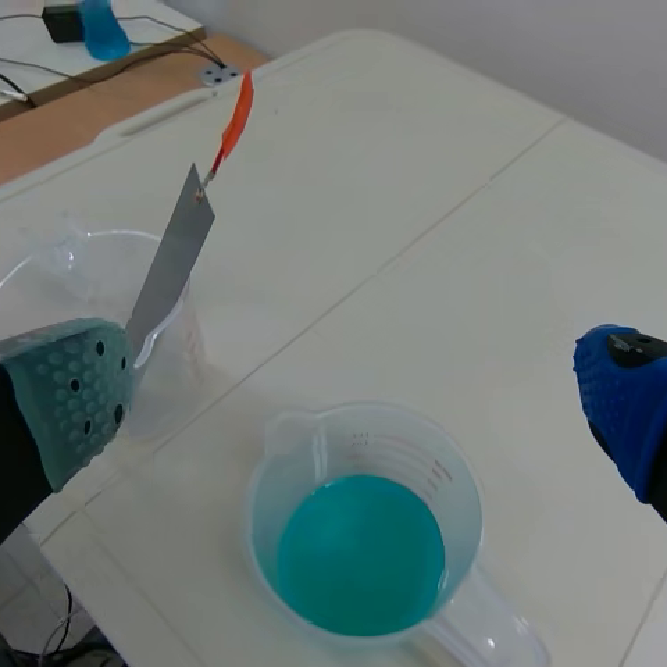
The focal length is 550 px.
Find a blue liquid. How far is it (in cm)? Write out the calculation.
Location: (360, 548)
Opposite edges: (278, 552), (443, 559)
Size in pixels = √((443 − 278)² + (559 − 552)²) = 165 px
Physical size ≈ 8.2 cm
Depth = focal length × physical size ÷ size in pixels = 550 × 8.2 ÷ 165 = 27.3 cm
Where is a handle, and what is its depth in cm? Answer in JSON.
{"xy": [477, 626], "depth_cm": 20.0}
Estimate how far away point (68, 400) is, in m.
0.091
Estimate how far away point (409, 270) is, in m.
0.408
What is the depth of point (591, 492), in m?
0.320
